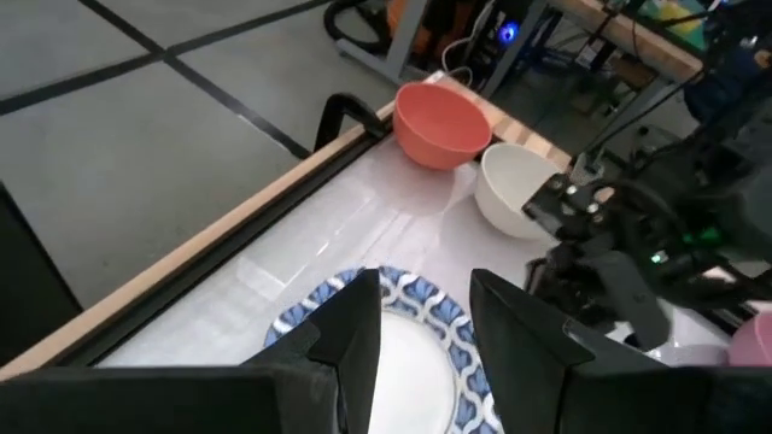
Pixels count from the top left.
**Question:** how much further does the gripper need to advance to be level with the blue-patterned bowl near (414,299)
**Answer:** 10.4 in

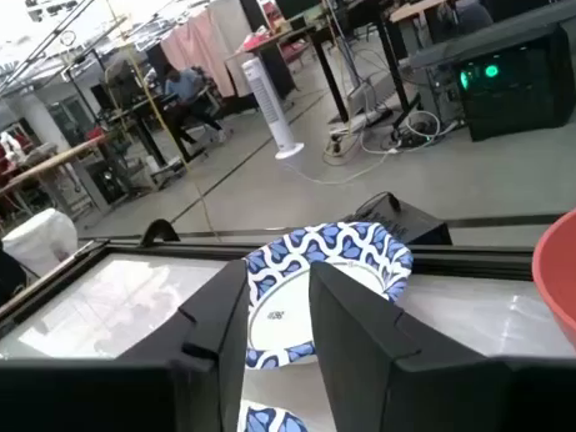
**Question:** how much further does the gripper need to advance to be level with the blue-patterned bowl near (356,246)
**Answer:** 6.8 in

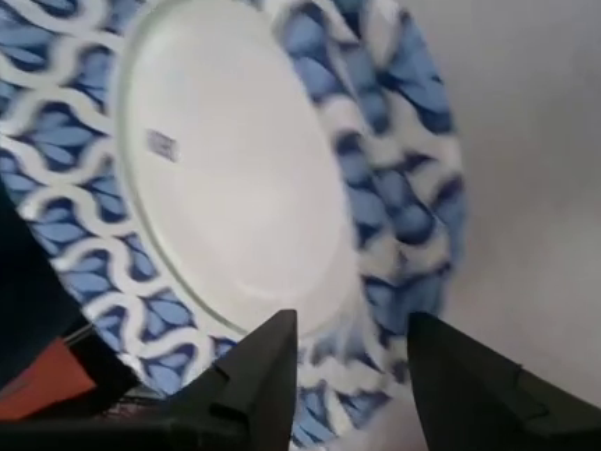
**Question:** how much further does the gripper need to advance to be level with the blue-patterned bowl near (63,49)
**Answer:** 3.8 in

